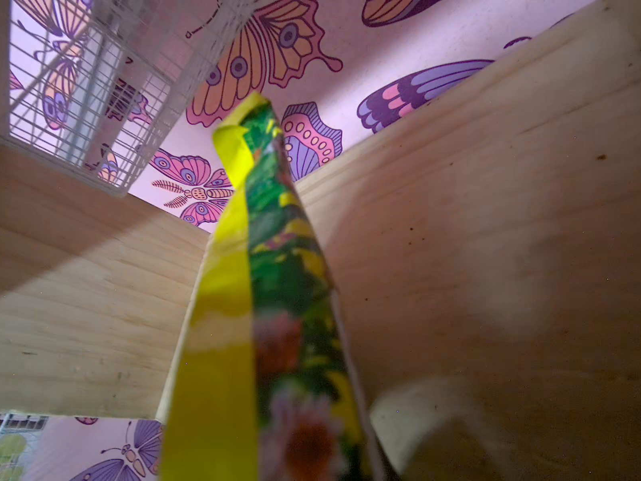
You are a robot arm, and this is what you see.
### The surface at (390,292) or the surface at (561,358), farther from camera?
The surface at (390,292)

### Between the surface at (4,297) and the surface at (390,292), what's the distance? Roughly is fine.
296 millimetres

### The surface at (517,451) is how far from the camera? Roughly is fine.
90 millimetres

### Taking 400 millimetres as the threshold, is the surface at (4,297) beyond it from the camera?
No

